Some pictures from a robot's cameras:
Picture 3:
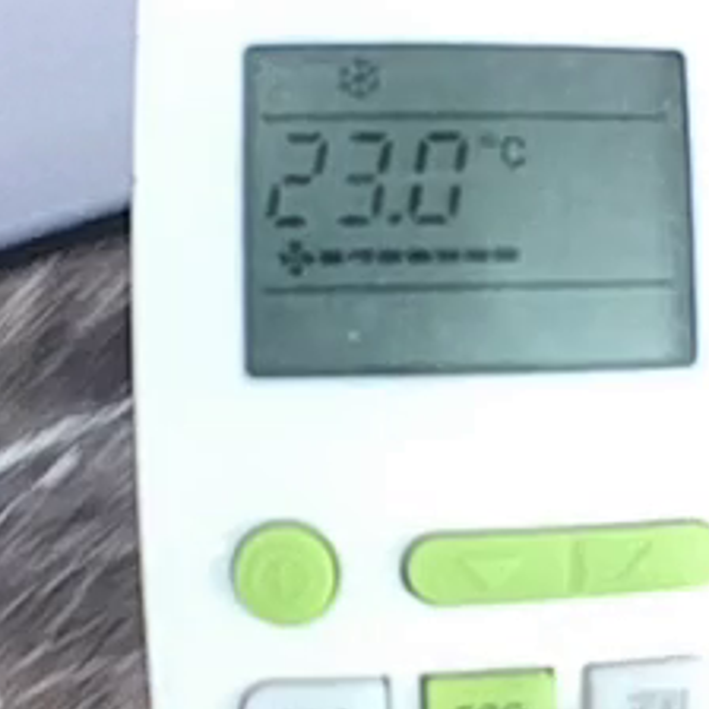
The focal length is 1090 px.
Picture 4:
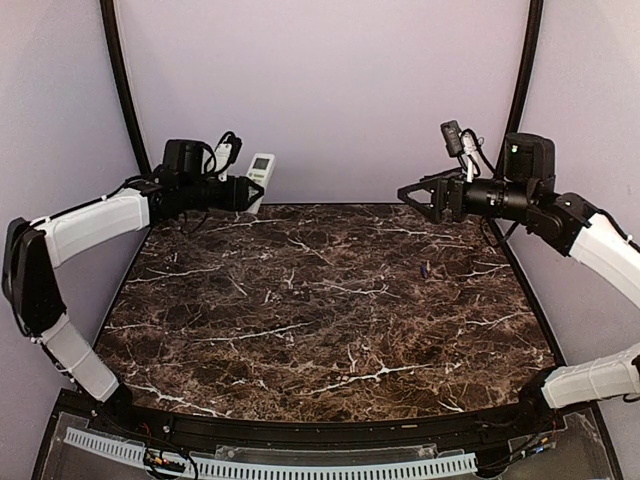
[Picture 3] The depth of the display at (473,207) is 3.3 inches.
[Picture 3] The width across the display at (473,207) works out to 1.4 inches.
